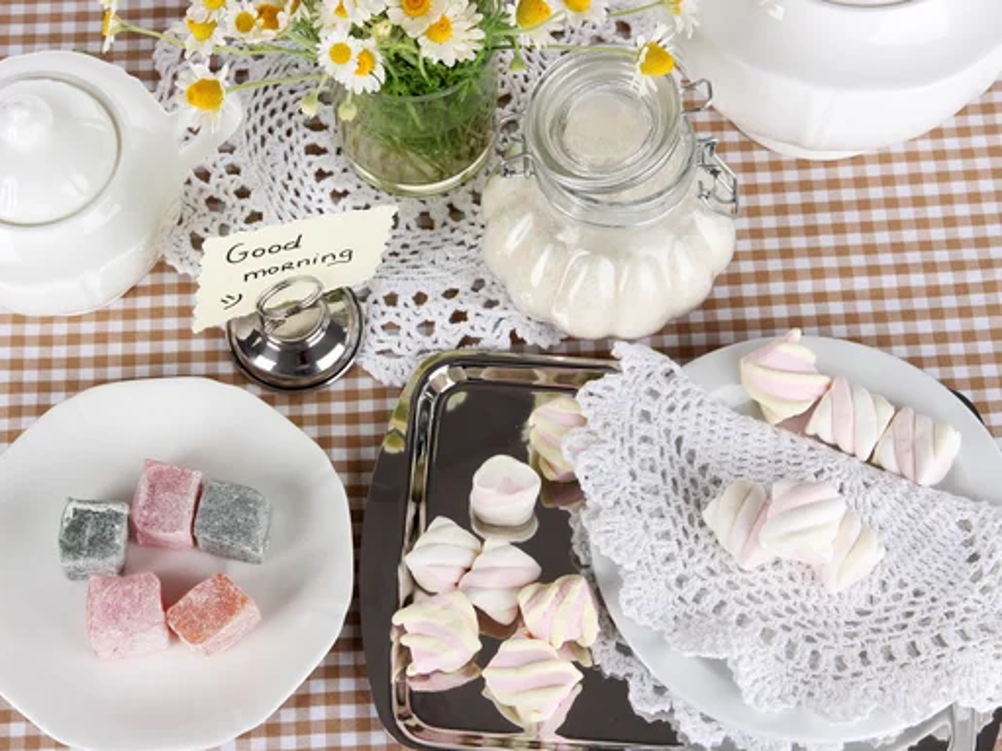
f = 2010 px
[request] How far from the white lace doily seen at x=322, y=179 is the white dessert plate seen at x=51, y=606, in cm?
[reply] ~25.6cm
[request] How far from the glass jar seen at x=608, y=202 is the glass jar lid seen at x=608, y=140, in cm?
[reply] ~3.2cm
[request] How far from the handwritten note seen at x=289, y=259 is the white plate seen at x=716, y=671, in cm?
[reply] ~27.2cm
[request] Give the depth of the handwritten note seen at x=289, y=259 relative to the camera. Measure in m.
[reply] ~0.932m
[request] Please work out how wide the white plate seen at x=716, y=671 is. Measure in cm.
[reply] ~19.6cm
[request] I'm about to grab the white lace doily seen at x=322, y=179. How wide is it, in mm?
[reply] ~238mm
